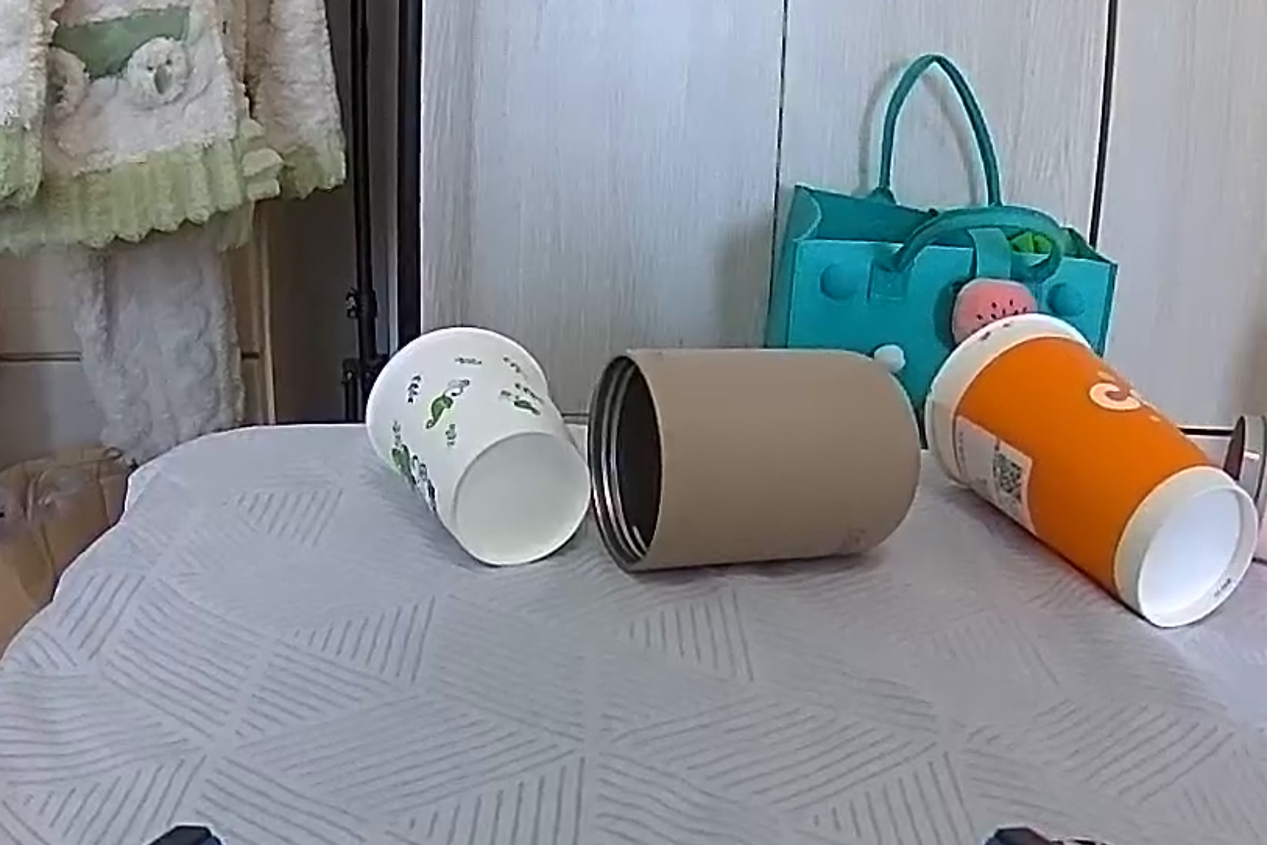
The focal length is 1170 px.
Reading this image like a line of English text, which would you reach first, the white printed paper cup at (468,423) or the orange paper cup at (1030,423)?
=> the white printed paper cup
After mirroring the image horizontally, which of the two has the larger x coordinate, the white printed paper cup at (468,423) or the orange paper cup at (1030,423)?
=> the white printed paper cup
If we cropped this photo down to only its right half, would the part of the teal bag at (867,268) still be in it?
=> yes
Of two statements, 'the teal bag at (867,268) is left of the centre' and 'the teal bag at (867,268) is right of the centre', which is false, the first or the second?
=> the first
